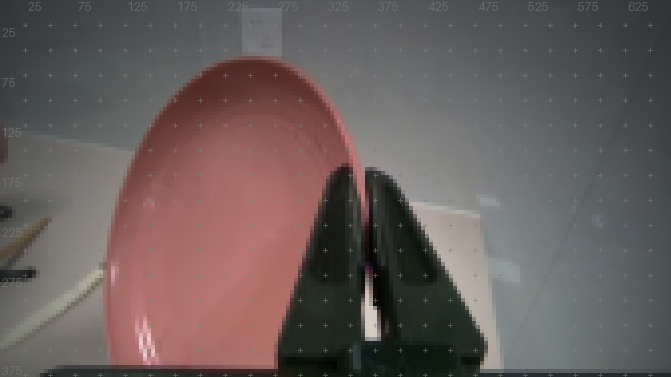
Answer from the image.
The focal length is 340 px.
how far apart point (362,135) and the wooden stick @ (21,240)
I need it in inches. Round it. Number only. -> 25
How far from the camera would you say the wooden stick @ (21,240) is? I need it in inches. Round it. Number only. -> 23
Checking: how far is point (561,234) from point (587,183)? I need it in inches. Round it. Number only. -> 5
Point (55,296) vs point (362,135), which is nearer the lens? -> point (55,296)
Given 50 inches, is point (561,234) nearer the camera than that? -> yes
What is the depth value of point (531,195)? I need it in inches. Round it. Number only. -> 27
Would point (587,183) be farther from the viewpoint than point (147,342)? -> yes
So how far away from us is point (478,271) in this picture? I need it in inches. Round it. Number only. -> 24
